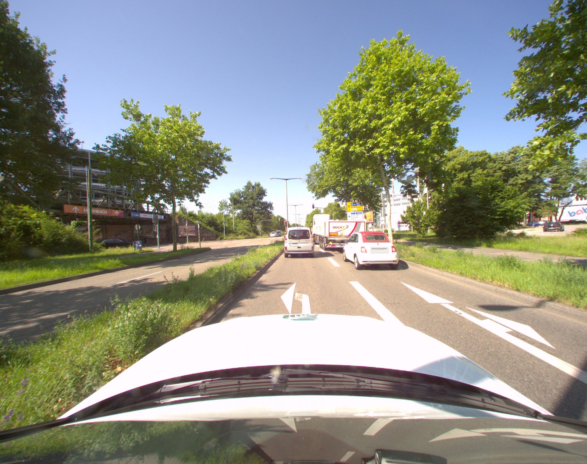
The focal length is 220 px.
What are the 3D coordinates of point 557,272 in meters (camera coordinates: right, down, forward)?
(5.49, 0.87, 4.64)

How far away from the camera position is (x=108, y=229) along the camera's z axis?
43.5 metres

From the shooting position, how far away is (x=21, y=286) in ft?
24.7

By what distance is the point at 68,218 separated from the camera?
35113mm

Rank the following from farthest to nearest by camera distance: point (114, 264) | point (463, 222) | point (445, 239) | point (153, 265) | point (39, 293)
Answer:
point (445, 239) > point (463, 222) > point (153, 265) > point (114, 264) > point (39, 293)

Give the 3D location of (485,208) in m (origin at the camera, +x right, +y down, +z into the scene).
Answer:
(14.63, -1.69, 17.07)

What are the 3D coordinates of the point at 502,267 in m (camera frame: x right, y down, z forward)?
(5.74, 1.01, 6.15)

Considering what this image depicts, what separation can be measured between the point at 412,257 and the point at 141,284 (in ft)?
35.2

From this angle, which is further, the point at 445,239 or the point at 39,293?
the point at 445,239

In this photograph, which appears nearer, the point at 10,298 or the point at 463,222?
the point at 10,298

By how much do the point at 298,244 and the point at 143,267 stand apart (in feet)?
28.8

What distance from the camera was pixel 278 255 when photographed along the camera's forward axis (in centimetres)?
1332

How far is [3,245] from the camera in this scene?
16.2 meters

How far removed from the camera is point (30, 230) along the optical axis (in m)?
18.6

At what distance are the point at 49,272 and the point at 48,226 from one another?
47.3ft

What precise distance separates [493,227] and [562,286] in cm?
1639

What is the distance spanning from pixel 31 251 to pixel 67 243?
235 cm

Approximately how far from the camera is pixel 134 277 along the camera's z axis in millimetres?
9034

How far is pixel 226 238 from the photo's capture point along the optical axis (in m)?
56.2

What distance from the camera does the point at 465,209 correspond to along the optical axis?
57.6ft

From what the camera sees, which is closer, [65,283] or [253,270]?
[253,270]

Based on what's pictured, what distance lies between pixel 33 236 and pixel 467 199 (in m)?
35.8

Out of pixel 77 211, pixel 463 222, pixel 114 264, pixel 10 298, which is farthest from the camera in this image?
pixel 77 211
